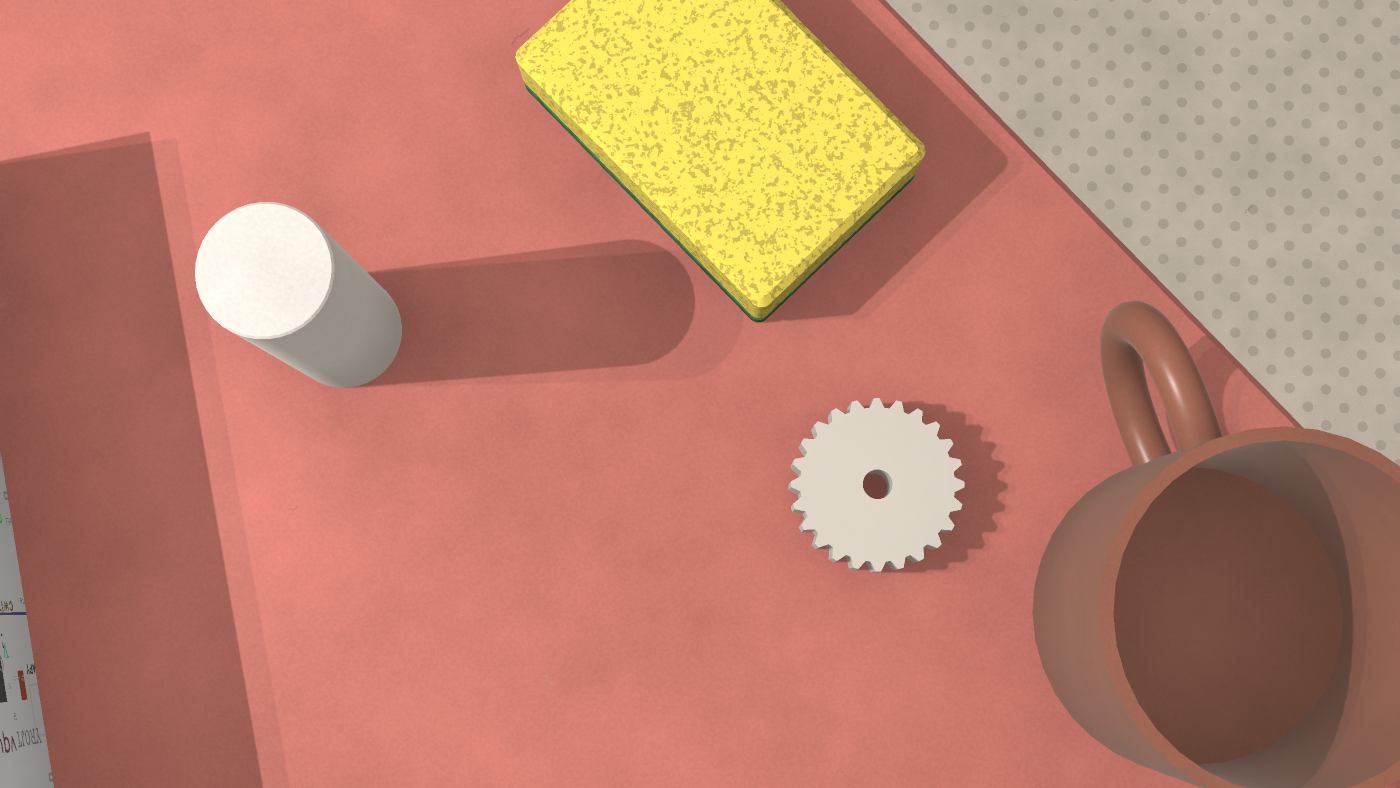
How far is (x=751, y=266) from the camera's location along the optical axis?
439mm

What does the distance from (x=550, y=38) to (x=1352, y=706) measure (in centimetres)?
25.1

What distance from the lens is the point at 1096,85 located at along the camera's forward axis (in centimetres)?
113.9

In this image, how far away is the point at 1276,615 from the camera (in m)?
0.45

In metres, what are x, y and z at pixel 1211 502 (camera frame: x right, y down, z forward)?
(0.129, 0.027, 0.455)

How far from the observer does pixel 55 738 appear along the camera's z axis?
45.3cm

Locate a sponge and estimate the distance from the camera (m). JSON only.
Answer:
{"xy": [725, 132], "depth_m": 0.443}

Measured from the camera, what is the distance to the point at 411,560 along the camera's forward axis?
18.02 inches

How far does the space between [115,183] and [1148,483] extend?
0.27m

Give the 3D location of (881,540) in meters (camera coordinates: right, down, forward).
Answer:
(0.045, 0.036, 0.445)

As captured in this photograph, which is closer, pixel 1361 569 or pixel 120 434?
pixel 1361 569

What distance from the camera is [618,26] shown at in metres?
0.45

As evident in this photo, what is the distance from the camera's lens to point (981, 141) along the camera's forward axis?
470 mm

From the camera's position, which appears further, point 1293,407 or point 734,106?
point 1293,407

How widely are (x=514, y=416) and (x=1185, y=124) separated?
30.75 inches

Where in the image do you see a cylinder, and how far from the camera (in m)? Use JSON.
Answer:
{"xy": [297, 295], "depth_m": 0.379}

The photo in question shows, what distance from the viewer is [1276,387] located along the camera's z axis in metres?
1.12

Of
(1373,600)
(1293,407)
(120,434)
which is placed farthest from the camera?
(1293,407)

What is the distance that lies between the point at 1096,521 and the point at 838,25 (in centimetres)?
15.1
